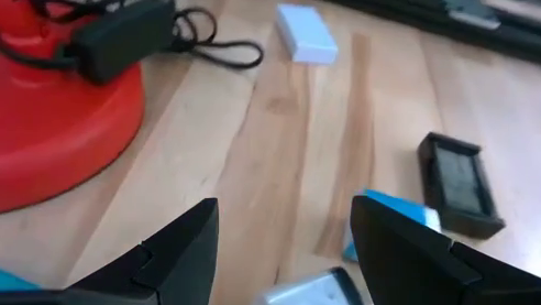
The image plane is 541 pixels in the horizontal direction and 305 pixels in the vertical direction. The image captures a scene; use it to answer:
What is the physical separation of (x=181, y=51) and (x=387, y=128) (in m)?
0.149

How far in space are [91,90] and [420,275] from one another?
162 mm

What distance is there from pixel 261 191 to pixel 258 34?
0.508 feet

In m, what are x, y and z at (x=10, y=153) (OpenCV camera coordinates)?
(-0.105, 0.000, 0.142)

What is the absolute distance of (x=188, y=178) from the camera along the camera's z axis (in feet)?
0.599

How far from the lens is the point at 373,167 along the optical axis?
0.712 feet

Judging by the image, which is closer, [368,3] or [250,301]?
[250,301]

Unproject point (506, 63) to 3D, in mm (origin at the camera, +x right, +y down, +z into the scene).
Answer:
(230, -87, 354)

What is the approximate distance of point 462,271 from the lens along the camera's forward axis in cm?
6.4

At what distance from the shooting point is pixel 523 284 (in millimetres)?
58

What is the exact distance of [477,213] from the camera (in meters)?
0.191

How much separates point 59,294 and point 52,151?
0.442ft

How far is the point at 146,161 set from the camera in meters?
0.184

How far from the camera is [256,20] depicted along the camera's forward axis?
1.001 feet

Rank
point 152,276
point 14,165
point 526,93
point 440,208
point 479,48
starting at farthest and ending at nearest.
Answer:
point 479,48 > point 526,93 > point 440,208 > point 14,165 > point 152,276

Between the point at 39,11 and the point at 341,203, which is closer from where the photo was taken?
the point at 39,11

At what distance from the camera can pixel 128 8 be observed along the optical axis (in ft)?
0.588

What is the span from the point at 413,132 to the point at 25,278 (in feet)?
0.764

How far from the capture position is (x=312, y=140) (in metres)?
0.222

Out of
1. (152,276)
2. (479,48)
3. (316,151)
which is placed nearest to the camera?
(152,276)

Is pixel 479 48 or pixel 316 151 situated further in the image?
pixel 479 48

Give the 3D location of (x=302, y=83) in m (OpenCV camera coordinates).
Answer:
(0.023, -0.050, 0.259)

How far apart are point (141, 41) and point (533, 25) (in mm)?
399
